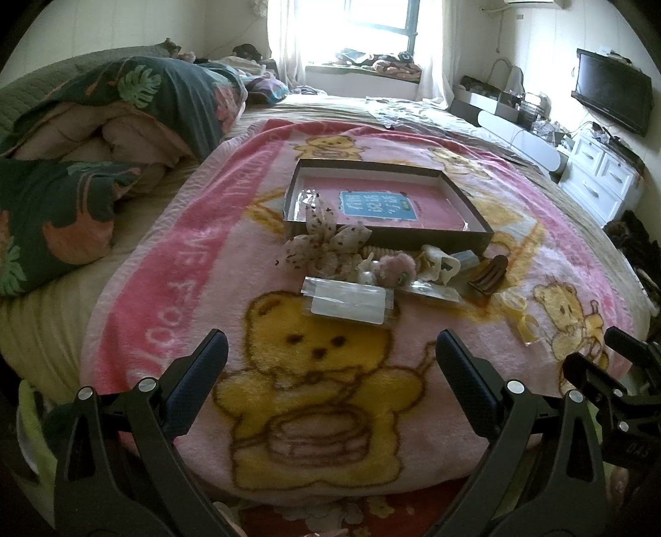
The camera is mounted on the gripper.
Q1. Please report the distance between the lens and the white card @ (349, 299). A rough figure will do.
A1. Around 245 mm

Q2. How far from the camera would you say the spotted fabric bow @ (326, 244) is? A rough figure will do.
A2. Around 285 mm

Q3. Which is farther out, the pink pom-pom @ (394, 266) or the dark shallow box @ (429, 237)?
A3. The dark shallow box

Q4. Can you tell how far the spot at pixel (484, 160) is from the camera? A rough figure will do.
A4. Around 718 mm

Q5. Which is closer: the spot at pixel (485, 371), the spot at pixel (543, 317)?
A5. The spot at pixel (485, 371)

Q6. in the picture how much farther away the spot at pixel (386, 82) is than the spot at pixel (291, 361)
A rough figure will do.
A6. Around 2102 mm

Q7. how far away is the spot at pixel (251, 381) from the camera in this shot
A rough figure will do.
A7. Around 194 mm

